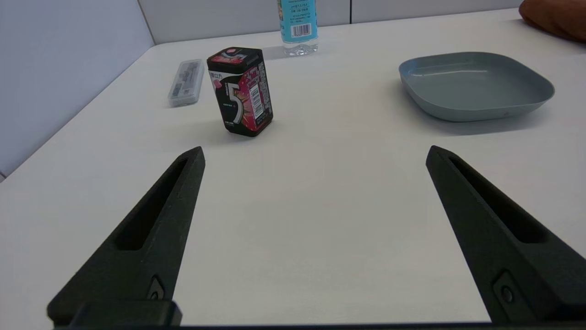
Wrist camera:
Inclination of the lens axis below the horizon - 40°
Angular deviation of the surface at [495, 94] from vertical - 88°
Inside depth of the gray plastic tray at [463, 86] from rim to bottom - 0.02 metres
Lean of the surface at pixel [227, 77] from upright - 4°
